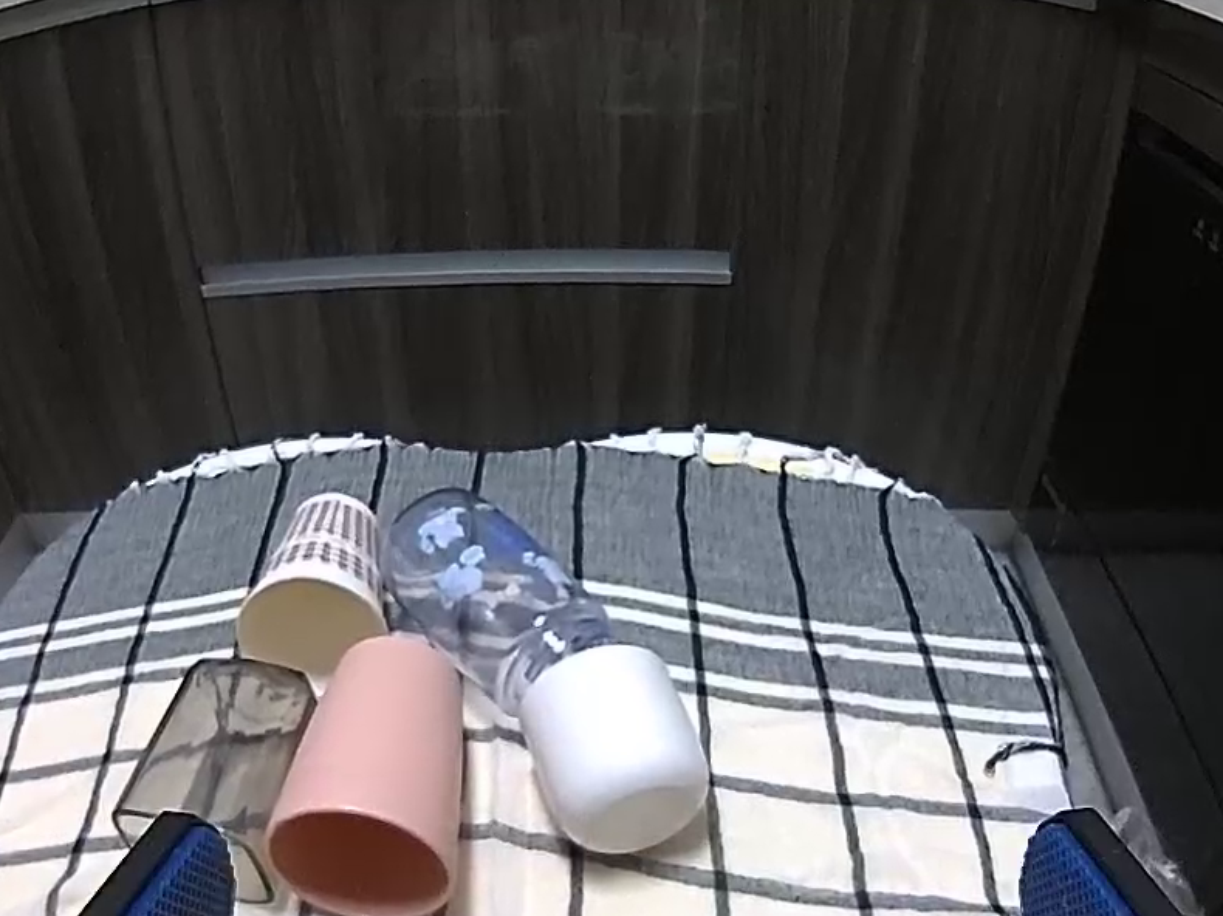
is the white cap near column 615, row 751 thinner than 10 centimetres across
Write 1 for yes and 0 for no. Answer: 1
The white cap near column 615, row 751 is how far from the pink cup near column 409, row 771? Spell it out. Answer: eight centimetres
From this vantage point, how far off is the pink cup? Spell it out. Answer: thirty-five centimetres
